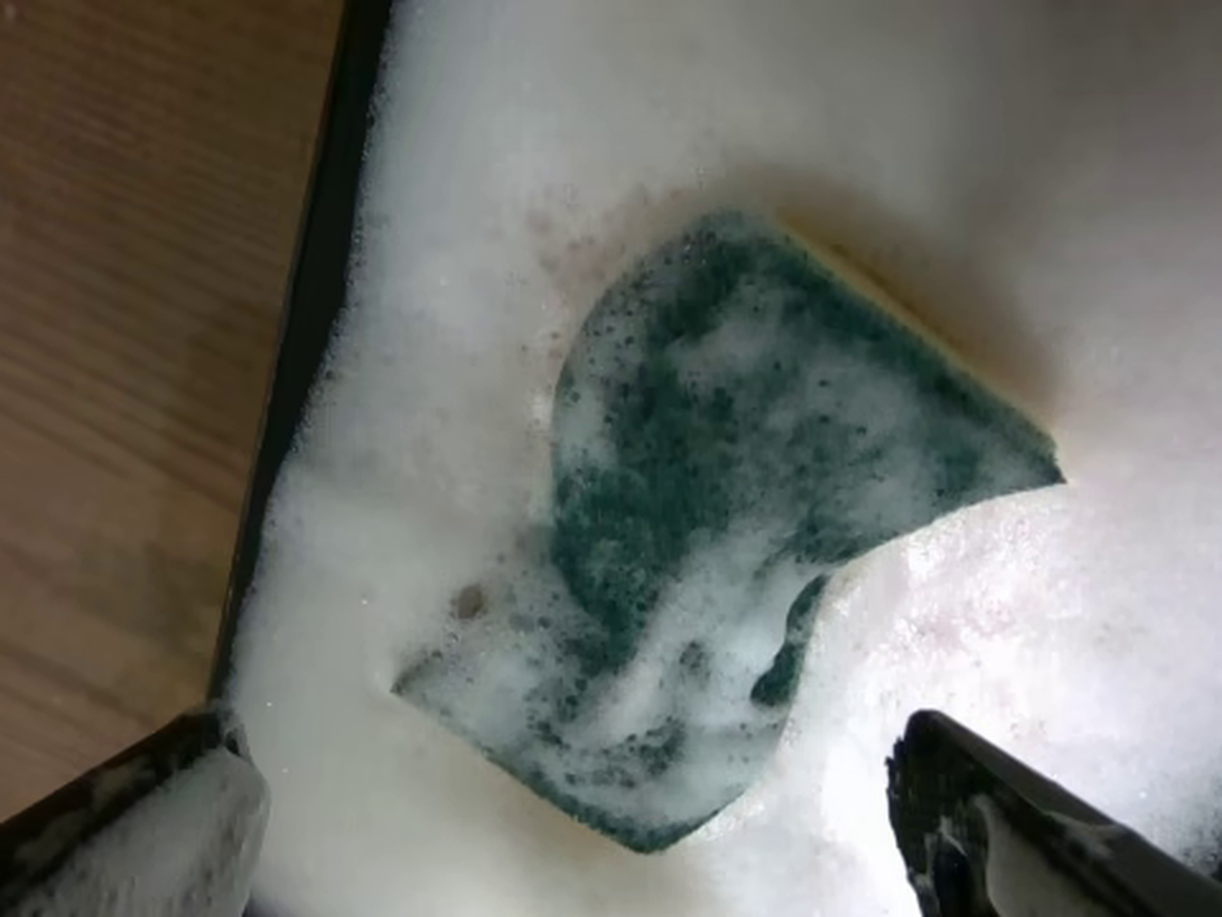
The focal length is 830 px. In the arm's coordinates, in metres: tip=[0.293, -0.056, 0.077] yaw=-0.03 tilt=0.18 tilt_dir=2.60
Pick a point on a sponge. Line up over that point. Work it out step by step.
Sponge: at (767, 510)
Going straight down, the gripper lands at: (625, 485)
Error right in the picture ≈ 0.028 m
Error up in the picture ≈ -0.002 m
Picture right, in the arm's axes = (cos(yaw), sin(yaw)) = (cos(-0.03), sin(-0.03)) = (1.000, -0.030)
Picture up, in the arm's axes = (-sin(yaw), cos(yaw)) = (0.030, 1.000)
Move = error right * picture right + error up * picture up = 0.028 * (1.000, -0.030) + (-0.002) * (0.030, 1.000) = (0.028, -0.003) m
Goal = tip + move = (0.293, -0.056) + (0.028, -0.003) = (0.321, -0.059) m
Length of the move = sqrt(0.028^2 + (-0.003)^2) = 0.028 m
Already lined up (within 0.02 m)? 0.028 >= 0.02, so no
